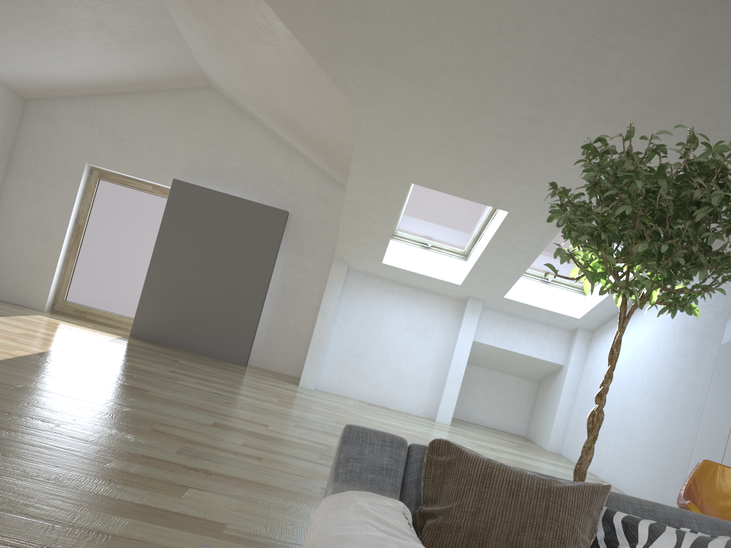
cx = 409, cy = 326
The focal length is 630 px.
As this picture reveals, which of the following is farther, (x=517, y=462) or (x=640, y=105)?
(x=517, y=462)

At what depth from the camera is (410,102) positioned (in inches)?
209

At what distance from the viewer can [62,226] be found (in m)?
8.84

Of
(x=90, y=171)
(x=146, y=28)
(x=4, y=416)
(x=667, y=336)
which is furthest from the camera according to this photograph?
(x=90, y=171)

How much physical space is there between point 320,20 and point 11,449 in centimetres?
356

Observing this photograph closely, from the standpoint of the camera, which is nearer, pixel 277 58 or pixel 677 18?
pixel 677 18

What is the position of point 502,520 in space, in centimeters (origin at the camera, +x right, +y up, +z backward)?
(24, -51, -167)

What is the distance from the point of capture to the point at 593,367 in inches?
325

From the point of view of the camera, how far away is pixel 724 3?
12.9 feet

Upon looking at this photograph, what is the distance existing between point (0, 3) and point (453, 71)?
480 cm

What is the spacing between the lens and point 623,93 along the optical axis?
4745 millimetres

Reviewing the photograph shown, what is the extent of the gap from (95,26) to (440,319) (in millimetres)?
5259

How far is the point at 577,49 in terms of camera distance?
14.7 feet

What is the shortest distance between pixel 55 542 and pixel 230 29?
5.14m

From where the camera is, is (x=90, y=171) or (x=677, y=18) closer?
(x=677, y=18)

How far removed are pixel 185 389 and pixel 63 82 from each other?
207 inches

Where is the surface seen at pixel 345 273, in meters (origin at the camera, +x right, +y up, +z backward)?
(-0.84, 0.70, -8.34)

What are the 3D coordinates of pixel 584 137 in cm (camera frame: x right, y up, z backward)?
(145, 157, -526)

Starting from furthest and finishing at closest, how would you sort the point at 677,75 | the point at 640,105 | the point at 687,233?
the point at 640,105 → the point at 677,75 → the point at 687,233

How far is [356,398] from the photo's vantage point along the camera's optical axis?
332 inches

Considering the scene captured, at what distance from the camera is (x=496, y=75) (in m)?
4.84

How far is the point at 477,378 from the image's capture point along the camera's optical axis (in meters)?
9.45

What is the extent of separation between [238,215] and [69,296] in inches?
108
